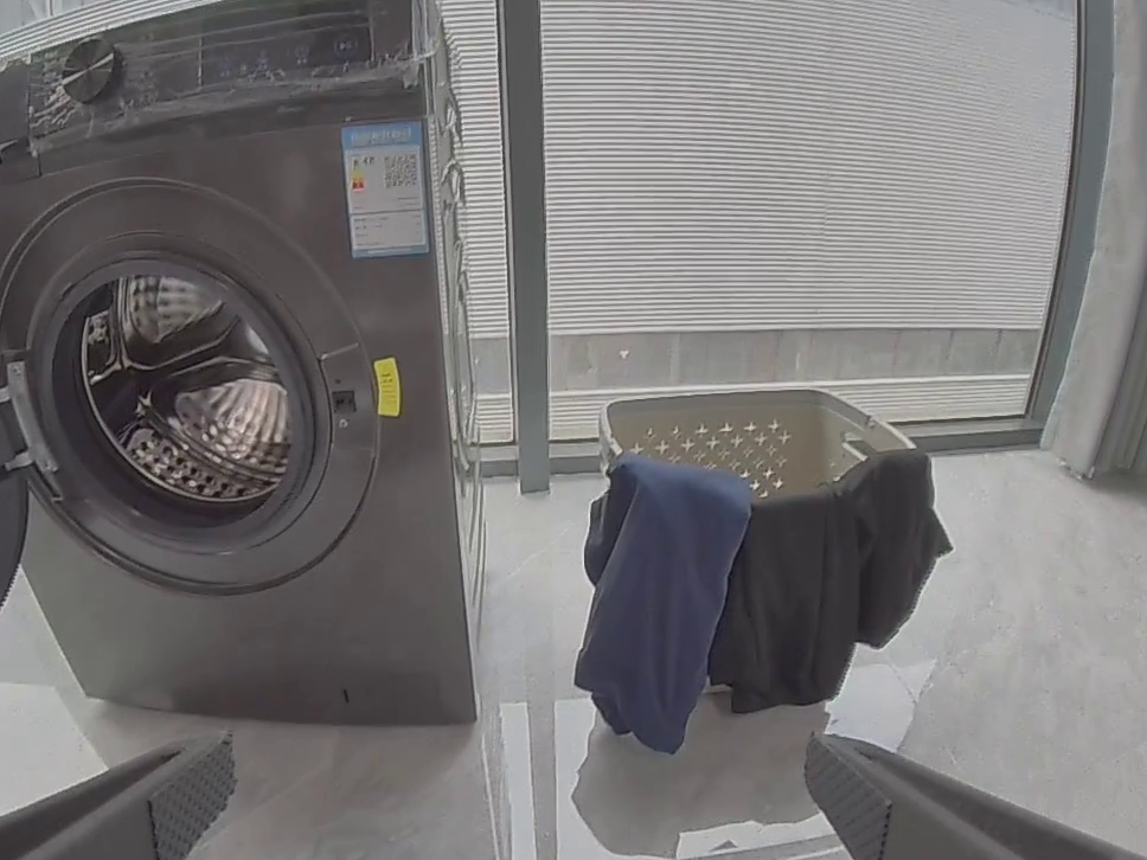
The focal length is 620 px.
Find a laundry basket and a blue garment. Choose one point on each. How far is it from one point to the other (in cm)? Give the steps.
Laundry basket: pixel (790, 442), depth ~ 89.9 cm
Blue garment: pixel (664, 524), depth ~ 61.6 cm
Offset in the image plane ~ 28.9 cm
Depth offset = 89.9 - 61.6 = 28.3 cm
Straight-line distance = sqrt(offset in the image plane**2 + depth offset**2) = sqrt(28.9**2 + 28.3**2) = 40.4 cm
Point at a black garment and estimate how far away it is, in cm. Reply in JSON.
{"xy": [830, 568], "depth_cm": 65.9}
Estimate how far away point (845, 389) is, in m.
1.434
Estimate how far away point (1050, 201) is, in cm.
123.0
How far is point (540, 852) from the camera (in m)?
0.596
